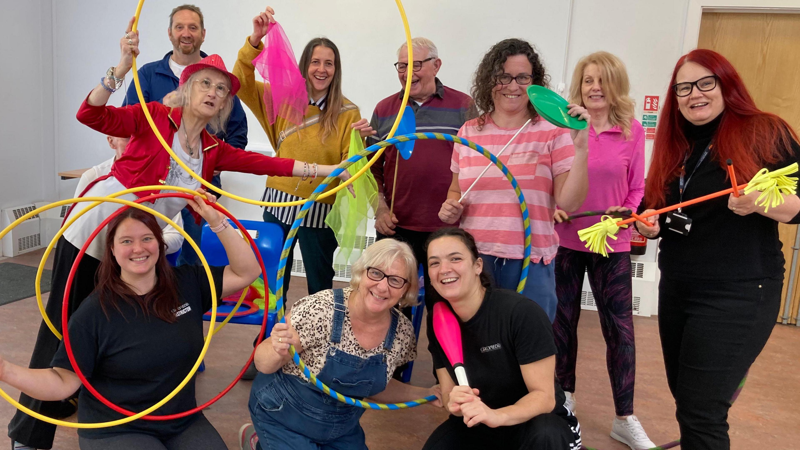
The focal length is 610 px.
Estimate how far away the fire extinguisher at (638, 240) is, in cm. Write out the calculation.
Edge pixels: (635, 227), (631, 254)
True size ~ 24.1 cm
Apparent size = sqrt((635 - 631)**2 + (254 - 227)**2) = 27 px
Depth = focal length * true size / apparent size = 610 * 24.1 / 27 = 544.5 cm
